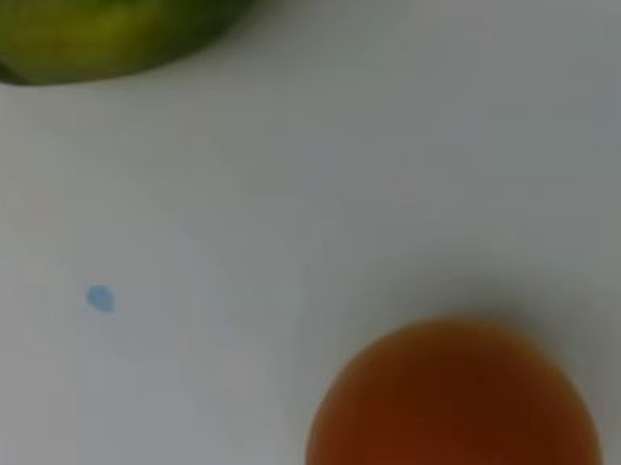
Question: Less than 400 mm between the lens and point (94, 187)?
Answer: Yep

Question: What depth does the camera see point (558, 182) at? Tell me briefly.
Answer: Somewhere near 243 mm.

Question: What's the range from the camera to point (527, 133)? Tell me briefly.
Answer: Looks like 244 mm.

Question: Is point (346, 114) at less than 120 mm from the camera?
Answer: Nope

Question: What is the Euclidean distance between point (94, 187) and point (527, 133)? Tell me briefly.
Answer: Just about 112 mm.

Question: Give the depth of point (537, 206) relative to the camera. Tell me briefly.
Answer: Depth: 244 mm.

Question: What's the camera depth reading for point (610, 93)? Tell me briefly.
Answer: About 242 mm from the camera.

